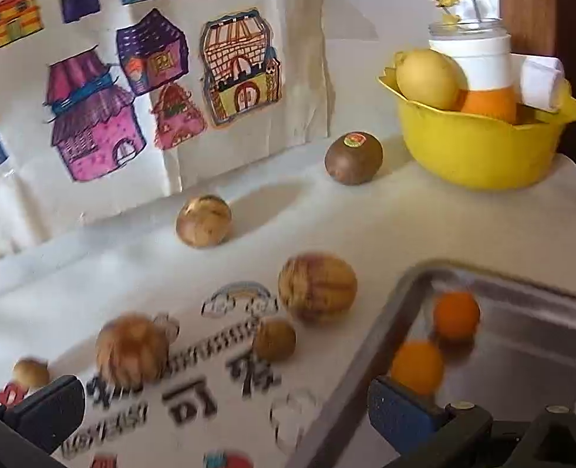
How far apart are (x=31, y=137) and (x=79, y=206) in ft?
0.252

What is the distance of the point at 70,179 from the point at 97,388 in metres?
0.182

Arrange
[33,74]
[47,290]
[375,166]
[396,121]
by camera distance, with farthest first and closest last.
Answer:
[396,121] → [375,166] → [47,290] → [33,74]

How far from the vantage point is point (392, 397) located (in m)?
0.112

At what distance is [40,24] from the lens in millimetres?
269

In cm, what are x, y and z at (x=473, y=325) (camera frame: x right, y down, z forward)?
(12.5, 5.7, 26.9)

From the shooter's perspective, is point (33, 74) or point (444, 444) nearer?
point (444, 444)

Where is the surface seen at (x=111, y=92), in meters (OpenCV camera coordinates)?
(-0.142, -0.121, 0.331)

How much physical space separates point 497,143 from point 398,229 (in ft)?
0.394

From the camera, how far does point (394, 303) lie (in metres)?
0.302

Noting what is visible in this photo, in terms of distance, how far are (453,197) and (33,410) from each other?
0.406 m

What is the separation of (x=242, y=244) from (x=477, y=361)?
0.221 m

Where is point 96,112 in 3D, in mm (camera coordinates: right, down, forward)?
(-156, -105, 332)

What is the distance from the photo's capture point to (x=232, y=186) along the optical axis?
446 millimetres

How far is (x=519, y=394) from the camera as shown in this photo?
239 mm

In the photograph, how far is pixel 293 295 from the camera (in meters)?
0.289

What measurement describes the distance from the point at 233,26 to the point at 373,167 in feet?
0.620

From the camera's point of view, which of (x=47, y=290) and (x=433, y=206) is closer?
(x=47, y=290)

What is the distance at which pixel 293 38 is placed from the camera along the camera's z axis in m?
0.395

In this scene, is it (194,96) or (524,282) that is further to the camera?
(194,96)

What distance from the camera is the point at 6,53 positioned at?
0.266m

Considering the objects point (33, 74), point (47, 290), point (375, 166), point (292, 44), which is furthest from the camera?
point (375, 166)

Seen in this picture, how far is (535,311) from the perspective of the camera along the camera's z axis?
286 mm
